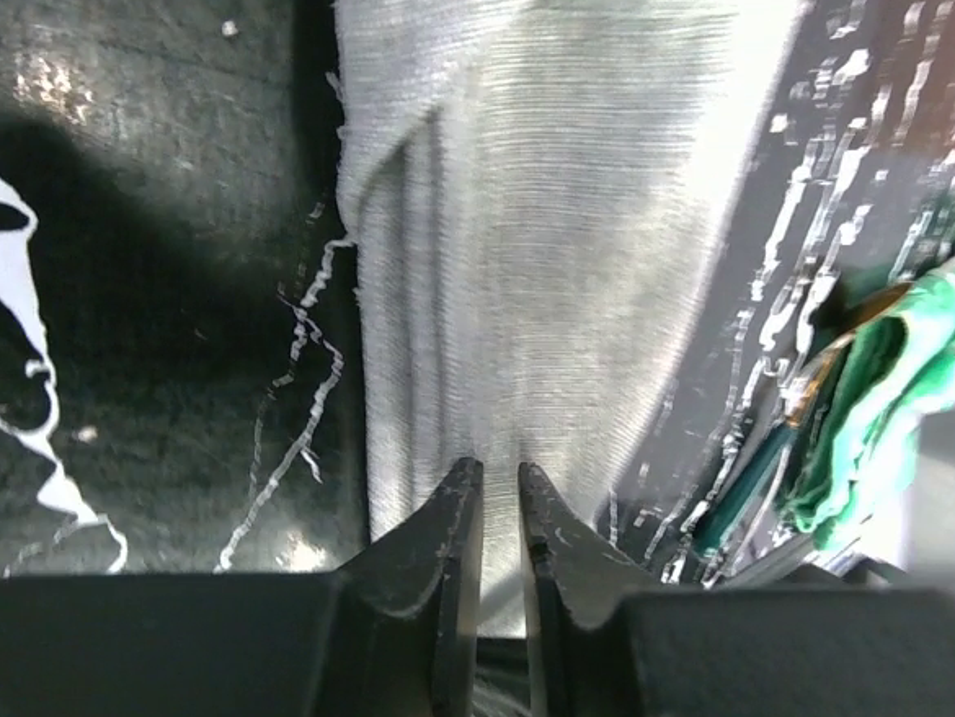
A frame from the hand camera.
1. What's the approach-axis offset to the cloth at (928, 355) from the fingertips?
Approx. 19.6 cm.
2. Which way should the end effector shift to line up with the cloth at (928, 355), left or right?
Right, judging by the image.
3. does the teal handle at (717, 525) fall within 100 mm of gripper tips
no
